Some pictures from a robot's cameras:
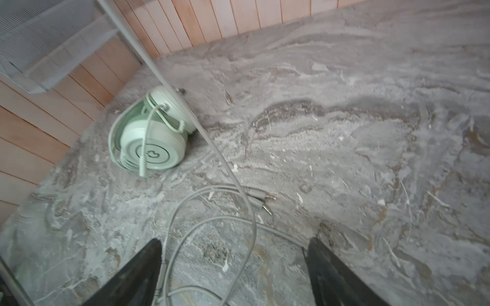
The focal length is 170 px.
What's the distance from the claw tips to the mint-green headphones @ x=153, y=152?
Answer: 22.8 cm
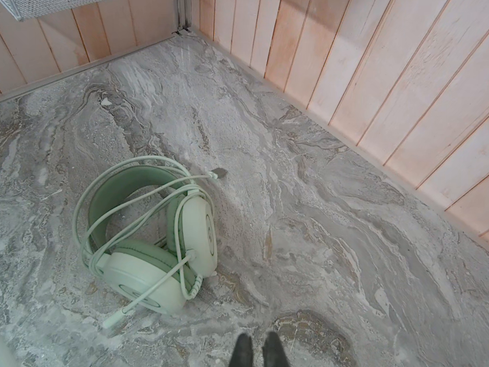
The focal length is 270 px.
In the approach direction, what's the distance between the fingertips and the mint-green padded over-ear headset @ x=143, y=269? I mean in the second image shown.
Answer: 15.6 cm
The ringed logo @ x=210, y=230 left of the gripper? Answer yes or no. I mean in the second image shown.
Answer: yes
